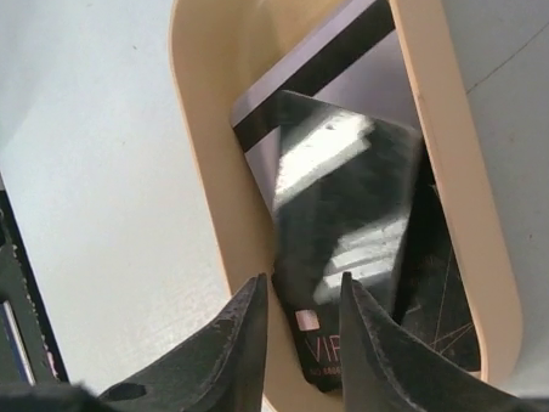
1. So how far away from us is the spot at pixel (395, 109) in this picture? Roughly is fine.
7 inches
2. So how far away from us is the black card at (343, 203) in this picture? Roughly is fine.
7 inches
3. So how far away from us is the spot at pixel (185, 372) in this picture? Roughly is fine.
3 inches
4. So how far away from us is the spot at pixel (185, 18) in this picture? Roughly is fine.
8 inches
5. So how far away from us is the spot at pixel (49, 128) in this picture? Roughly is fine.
15 inches
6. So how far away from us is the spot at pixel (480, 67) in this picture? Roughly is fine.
7 inches
